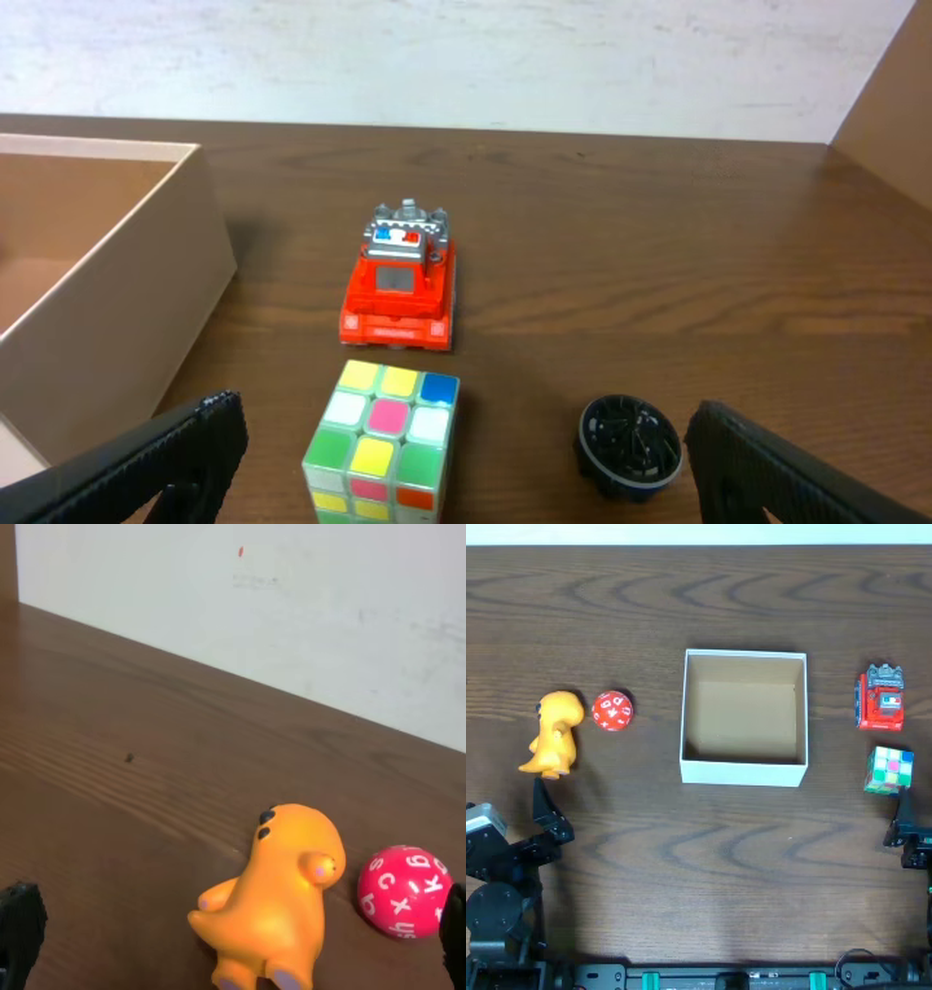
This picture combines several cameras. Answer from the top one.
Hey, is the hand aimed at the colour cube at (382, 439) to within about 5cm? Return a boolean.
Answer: False
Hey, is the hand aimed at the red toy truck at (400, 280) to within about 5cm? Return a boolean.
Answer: False
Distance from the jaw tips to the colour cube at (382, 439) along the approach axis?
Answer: Around 7.5cm to go.
